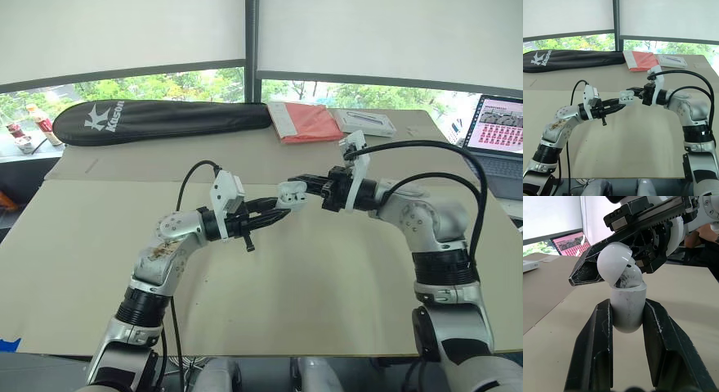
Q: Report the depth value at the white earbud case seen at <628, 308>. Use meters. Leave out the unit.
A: 0.081
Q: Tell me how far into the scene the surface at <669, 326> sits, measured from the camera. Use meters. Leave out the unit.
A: 0.068
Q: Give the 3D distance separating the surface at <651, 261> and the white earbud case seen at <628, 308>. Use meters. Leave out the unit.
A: 0.083
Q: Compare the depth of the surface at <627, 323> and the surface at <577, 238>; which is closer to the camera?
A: surface at <627, 323>
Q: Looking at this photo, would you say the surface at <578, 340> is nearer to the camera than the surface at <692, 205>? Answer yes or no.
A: Yes
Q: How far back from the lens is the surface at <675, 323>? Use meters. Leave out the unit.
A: 0.071
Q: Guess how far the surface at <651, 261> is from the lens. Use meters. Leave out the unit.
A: 0.151
